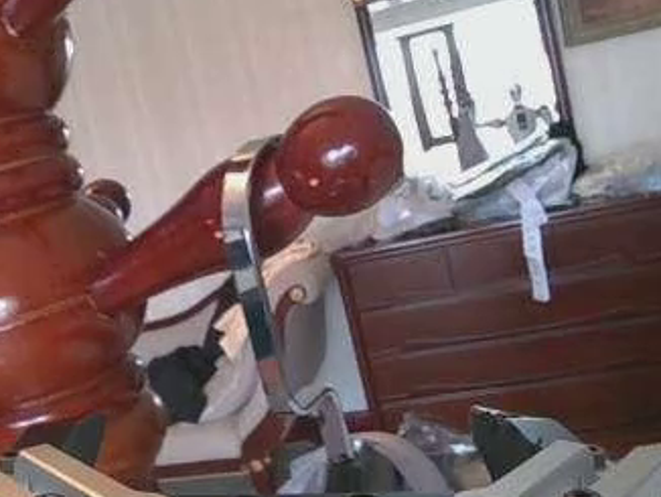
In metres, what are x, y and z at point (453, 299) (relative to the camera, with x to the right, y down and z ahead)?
(0.432, 0.180, 2.919)

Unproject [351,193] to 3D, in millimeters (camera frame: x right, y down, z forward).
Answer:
(5, -14, 199)

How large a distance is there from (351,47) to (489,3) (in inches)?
21.88

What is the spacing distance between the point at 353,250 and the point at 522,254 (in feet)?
1.927

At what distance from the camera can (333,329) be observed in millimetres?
3467

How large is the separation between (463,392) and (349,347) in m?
0.646

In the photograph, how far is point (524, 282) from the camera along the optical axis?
2.869 meters

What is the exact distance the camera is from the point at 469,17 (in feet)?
10.339

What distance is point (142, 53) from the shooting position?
3416 mm

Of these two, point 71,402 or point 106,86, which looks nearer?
point 71,402

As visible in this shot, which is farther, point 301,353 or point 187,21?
point 187,21

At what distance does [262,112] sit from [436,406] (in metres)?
1.396

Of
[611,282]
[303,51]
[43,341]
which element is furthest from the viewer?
[303,51]

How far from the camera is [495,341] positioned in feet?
9.608

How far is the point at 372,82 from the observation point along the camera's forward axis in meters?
3.245

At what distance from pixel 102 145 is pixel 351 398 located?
1.576m

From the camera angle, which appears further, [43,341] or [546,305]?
[546,305]

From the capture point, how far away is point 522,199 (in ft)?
9.176

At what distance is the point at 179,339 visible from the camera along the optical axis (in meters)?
3.509

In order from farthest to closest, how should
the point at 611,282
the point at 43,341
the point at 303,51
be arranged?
the point at 303,51, the point at 611,282, the point at 43,341

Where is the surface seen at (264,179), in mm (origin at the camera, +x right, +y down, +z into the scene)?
(-17, -18, 209)

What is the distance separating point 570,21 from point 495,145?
21.01 inches

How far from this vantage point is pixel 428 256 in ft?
9.513
